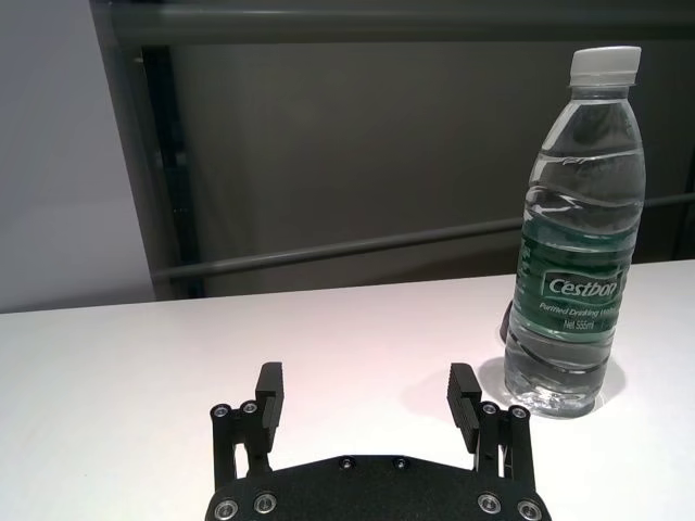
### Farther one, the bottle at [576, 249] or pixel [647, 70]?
Pixel [647, 70].

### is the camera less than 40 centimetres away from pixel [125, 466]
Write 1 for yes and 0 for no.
1

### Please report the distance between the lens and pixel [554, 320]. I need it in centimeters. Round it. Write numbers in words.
Twenty-six centimetres.

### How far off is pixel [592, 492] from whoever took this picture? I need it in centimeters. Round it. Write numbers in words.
Twenty-three centimetres.

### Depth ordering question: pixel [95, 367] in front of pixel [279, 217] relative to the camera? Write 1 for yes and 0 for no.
1

